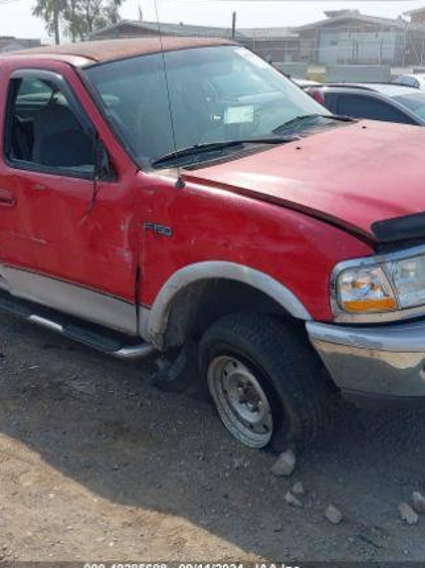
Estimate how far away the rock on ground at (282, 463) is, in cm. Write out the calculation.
Endpoints: (286, 451), (286, 476)
Actual span ≈ 12.4 cm
Span in the image = 476 − 451 = 25 px
Focal length ≈ 700 px
Depth = focal length × actual span ÷ span in the image = 700 × 12.4 ÷ 25 = 347.2 cm
